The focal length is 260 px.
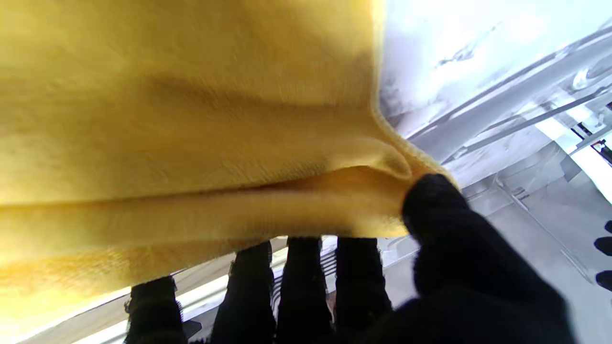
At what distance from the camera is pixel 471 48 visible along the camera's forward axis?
11.5 cm

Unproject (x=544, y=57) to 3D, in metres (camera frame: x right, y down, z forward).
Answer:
(0.158, -0.076, 0.165)

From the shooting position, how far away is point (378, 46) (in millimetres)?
82

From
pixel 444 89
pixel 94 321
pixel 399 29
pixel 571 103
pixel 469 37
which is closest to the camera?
pixel 399 29

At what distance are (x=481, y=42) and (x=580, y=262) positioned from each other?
835 millimetres

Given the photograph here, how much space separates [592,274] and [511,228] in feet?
0.767

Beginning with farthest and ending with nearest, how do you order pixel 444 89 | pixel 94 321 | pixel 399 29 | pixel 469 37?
1. pixel 94 321
2. pixel 444 89
3. pixel 469 37
4. pixel 399 29

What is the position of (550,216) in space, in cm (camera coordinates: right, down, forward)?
(67.5, 10.9, 68.9)

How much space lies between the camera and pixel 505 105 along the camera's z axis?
159 millimetres

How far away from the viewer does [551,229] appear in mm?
659

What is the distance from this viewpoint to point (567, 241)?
0.650 m

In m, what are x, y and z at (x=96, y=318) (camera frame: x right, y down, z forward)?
(-0.124, 0.088, 0.159)

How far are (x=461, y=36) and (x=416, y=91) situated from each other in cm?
2.7

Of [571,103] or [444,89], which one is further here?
[571,103]

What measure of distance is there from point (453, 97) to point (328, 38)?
119mm

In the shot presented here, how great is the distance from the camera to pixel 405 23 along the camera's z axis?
0.084m

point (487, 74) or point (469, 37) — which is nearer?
point (469, 37)

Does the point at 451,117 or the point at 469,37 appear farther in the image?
the point at 451,117

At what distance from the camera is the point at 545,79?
0.533ft

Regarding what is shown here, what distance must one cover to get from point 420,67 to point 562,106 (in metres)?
0.288

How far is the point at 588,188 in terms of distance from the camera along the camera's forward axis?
0.846m

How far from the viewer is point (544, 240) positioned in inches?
24.56

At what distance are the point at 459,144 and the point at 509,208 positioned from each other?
66.6cm
